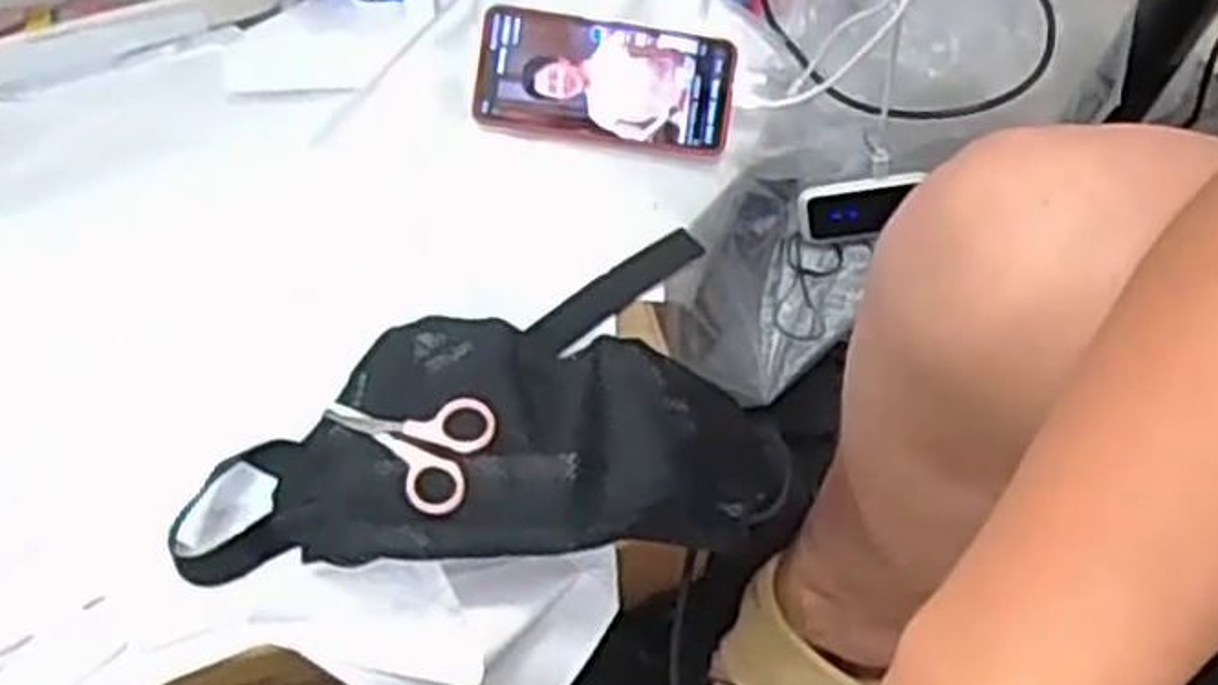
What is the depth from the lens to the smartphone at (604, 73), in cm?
79.0
